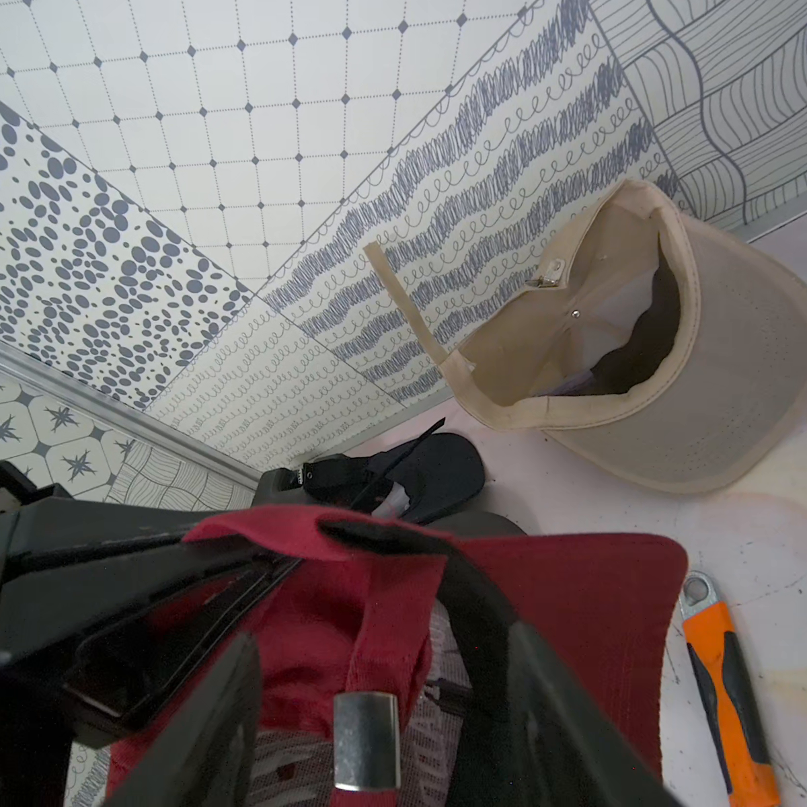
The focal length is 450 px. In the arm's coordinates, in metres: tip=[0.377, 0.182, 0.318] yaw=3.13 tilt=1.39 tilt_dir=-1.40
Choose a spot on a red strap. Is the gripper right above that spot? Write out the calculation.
Red strap: pixel (391, 623)
Where the gripper would land: below the image
Gap right in the image ≈ -0.018 m
Gap up in the image ≈ 0.019 m
Image right, in the arm's axes = (cos(yaw), sin(yaw)) = (cos(3.13), sin(3.13)) = (-1.000, 0.012)
Image up, in the arm's axes = (-sin(yaw), cos(yaw)) = (-0.012, -1.000)
Move = gap right * image right + gap up * image up = -0.018 * (-1.000, 0.012) + 0.019 * (-0.012, -1.000) = (0.018, -0.019) m
Target = tip + move = (0.377, 0.182) + (0.018, -0.019) = (0.395, 0.163) m
Length of the move = sqrt(0.018^2 + (-0.019)^2) = 0.026 m
Lined up (within 0.02 m)? 0.026 >= 0.02, so no
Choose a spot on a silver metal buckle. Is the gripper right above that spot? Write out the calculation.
Silver metal buckle: pixel (366, 740)
Where the gripper would land: below the image
Gap right in the image ≈ -0.035 m
Gap up in the image ≈ -0.004 m
Image right, in the arm's axes = (cos(yaw), sin(yaw)) = (cos(3.13), sin(3.13)) = (-1.000, 0.012)
Image up, in the arm's axes = (-sin(yaw), cos(yaw)) = (-0.012, -1.000)
Move = gap right * image right + gap up * image up = -0.035 * (-1.000, 0.012) + (-0.004) * (-0.012, -1.000) = (0.035, 0.004) m
Target = tip + move = (0.377, 0.182) + (0.035, 0.004) = (0.412, 0.186) m
Length of the move = sqrt(0.035^2 + 0.004^2) = 0.035 m
Lined up (within 0.02 m)? 0.035 >= 0.02, so no
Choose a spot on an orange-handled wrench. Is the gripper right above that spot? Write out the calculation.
Orange-handled wrench: pixel (727, 691)
Where the gripper would land: below the image
Gap right in the image ≈ 0.003 m
Gap up in the image ≈ 0.055 m
Image right, in the arm's axes = (cos(yaw), sin(yaw)) = (cos(3.13), sin(3.13)) = (-1.000, 0.012)
Image up, in the arm's axes = (-sin(yaw), cos(yaw)) = (-0.012, -1.000)
Move = gap right * image right + gap up * image up = 0.003 * (-1.000, 0.012) + 0.055 * (-0.012, -1.000) = (-0.004, -0.055) m
Target = tip + move = (0.377, 0.182) + (-0.004, -0.055) = (0.373, 0.127) m
Length of the move = sqrt((-0.004)^2 + (-0.055)^2) = 0.055 m
Lined up (within 0.02 m)? 0.055 >= 0.02, so no
